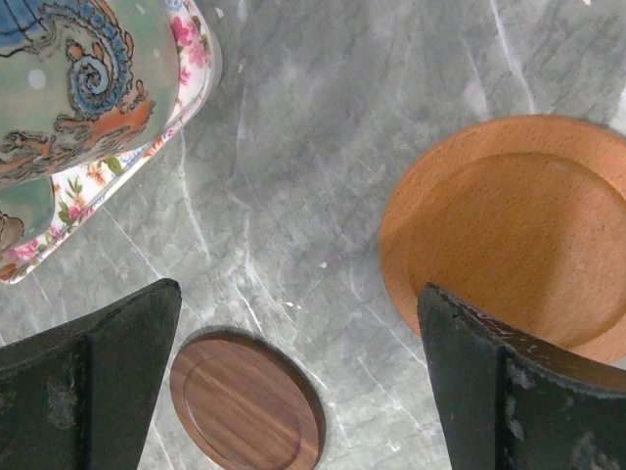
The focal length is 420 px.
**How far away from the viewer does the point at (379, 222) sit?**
0.159 m

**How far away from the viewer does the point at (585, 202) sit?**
0.123 m

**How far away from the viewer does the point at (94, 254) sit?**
0.232 m

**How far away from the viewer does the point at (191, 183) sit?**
0.189 m

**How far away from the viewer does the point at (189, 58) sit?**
0.167 m

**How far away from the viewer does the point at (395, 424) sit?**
0.185 m

